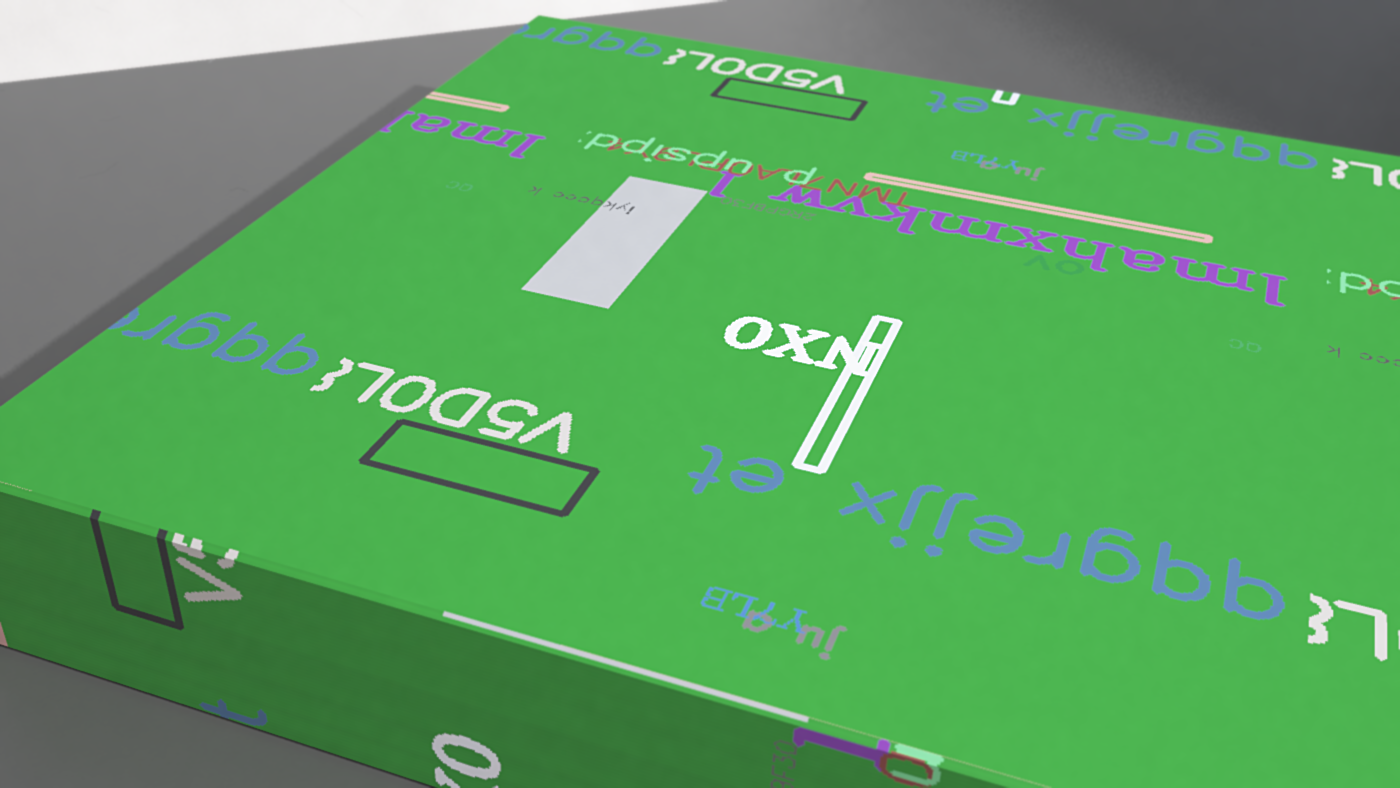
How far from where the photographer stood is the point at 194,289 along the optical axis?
0.227m

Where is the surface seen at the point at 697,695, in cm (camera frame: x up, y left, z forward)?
(-3.2, 0.0, 16.1)

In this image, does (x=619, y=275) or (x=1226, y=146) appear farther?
(x=1226, y=146)

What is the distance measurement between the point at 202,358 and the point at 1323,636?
15.0cm

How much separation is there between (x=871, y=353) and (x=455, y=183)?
85 mm

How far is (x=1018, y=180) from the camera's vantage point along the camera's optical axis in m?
0.267

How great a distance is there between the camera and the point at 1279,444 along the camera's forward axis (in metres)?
0.202

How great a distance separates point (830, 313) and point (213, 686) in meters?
0.102

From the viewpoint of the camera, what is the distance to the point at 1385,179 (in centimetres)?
27.2

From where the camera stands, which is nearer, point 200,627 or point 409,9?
point 200,627

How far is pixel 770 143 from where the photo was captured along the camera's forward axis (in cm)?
27.7

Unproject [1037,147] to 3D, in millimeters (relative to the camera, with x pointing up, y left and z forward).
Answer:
(46, -63, 279)

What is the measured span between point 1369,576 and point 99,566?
155 millimetres

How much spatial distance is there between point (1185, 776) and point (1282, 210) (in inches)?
5.46

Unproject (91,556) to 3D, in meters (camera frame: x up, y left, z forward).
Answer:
(-0.020, 0.076, 0.187)

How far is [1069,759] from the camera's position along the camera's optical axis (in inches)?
6.06

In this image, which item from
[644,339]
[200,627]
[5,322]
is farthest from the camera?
[5,322]

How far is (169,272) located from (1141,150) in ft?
0.613

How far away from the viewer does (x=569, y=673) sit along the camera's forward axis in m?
0.166

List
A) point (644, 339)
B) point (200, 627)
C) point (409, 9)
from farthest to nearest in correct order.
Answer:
point (409, 9) > point (644, 339) > point (200, 627)

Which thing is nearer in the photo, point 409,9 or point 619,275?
point 619,275

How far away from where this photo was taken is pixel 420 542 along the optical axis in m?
0.180

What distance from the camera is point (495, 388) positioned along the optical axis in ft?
0.680
